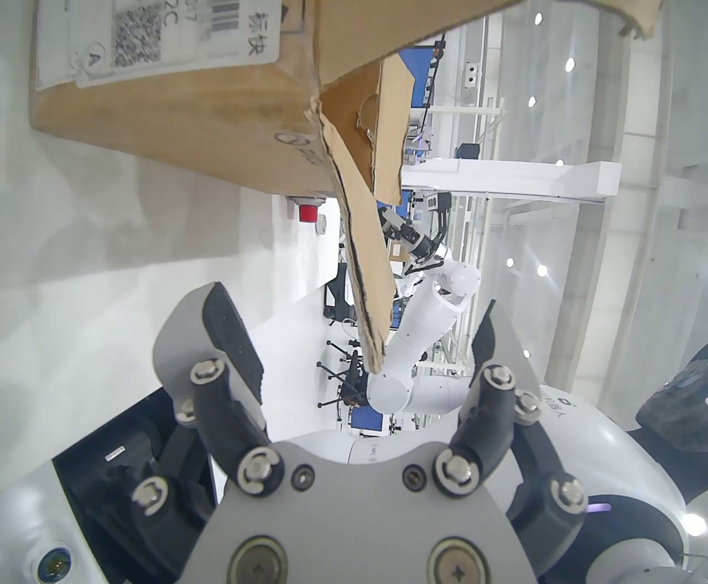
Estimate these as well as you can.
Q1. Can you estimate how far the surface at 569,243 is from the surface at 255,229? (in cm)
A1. Approximately 625.4 centimeters.

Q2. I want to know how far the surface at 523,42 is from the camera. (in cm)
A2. The depth is 489.8 centimeters.

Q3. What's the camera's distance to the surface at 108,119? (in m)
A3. That's 0.120 meters.

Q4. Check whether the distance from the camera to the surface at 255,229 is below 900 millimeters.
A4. yes

